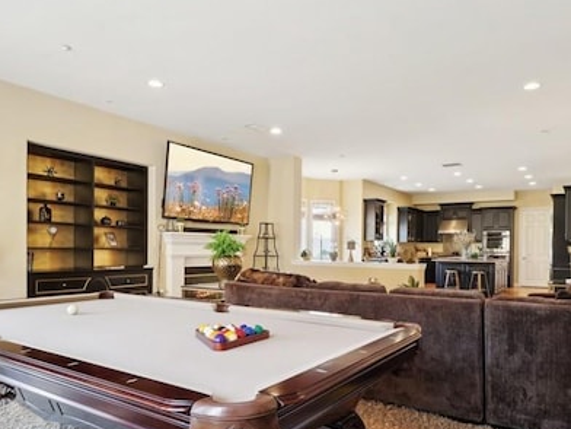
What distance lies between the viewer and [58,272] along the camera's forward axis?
5.09 m

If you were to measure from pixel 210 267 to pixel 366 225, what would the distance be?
16.3 ft

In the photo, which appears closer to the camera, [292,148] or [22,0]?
[22,0]

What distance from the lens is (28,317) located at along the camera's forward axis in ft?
7.08

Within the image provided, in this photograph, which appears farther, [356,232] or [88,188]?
[356,232]

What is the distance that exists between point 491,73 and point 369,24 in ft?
5.11

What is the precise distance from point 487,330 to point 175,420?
221 centimetres

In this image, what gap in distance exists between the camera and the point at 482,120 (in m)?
5.64

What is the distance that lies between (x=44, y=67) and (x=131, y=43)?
117 centimetres

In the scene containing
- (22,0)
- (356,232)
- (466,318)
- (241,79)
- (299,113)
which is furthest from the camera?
(356,232)

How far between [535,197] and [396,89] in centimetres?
953

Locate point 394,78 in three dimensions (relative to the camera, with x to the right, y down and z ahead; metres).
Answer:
(1.06, -1.31, 4.33)

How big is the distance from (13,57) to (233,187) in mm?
3793

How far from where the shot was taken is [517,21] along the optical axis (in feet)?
10.6

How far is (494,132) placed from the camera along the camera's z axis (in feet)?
20.3

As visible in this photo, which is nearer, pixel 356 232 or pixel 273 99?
pixel 273 99

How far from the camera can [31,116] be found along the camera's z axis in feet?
16.1

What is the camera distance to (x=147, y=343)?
5.27 feet

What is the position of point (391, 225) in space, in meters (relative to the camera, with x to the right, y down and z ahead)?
(2.99, 0.34, 12.23)

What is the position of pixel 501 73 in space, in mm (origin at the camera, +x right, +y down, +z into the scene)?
(2027, -1302, 4156)

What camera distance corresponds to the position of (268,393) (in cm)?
101

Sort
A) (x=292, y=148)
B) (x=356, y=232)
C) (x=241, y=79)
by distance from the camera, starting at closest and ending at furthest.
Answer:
1. (x=241, y=79)
2. (x=292, y=148)
3. (x=356, y=232)

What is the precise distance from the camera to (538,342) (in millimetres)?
2431
